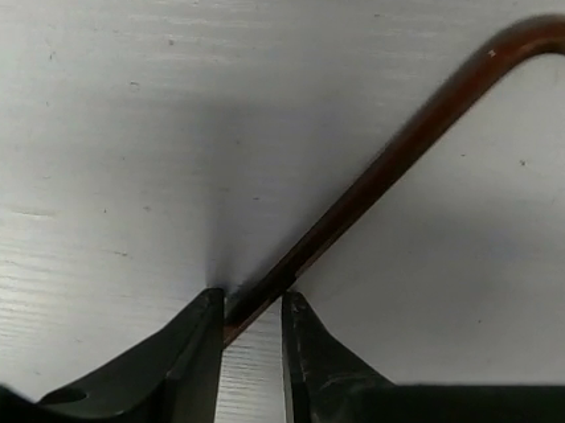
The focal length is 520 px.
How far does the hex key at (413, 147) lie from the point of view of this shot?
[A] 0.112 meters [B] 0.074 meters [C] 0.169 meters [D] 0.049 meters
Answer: [A] 0.112 meters
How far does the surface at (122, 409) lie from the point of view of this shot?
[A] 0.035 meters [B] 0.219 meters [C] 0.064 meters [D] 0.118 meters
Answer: [C] 0.064 meters
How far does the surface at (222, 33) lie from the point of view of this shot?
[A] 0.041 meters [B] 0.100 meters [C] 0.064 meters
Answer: [B] 0.100 meters
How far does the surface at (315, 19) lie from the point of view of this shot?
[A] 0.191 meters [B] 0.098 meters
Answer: [B] 0.098 meters
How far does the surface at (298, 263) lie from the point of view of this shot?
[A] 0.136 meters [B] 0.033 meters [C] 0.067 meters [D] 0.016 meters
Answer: [A] 0.136 meters
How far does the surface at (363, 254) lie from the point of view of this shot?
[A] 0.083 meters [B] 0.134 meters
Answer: [B] 0.134 meters
